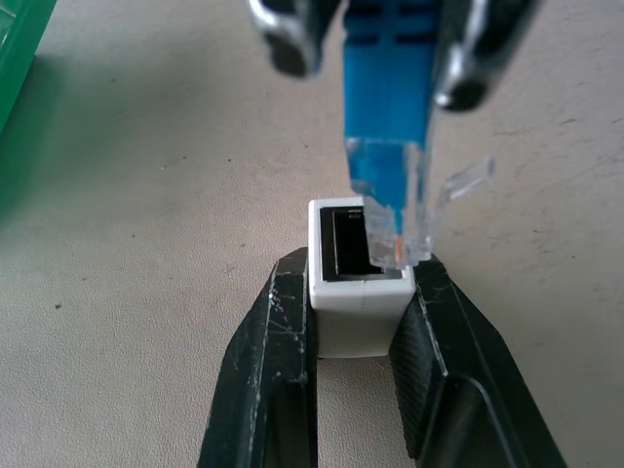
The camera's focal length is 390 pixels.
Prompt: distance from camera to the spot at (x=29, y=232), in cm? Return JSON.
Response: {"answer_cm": 11.2}

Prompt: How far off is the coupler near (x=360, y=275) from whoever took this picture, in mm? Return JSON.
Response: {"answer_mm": 71}

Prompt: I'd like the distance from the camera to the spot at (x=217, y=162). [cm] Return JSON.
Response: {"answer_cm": 12.2}

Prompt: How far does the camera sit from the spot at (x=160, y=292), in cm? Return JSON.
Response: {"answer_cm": 9.9}

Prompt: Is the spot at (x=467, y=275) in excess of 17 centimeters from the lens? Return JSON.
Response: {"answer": false}

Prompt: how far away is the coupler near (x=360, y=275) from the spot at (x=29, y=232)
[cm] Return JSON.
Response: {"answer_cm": 10.1}

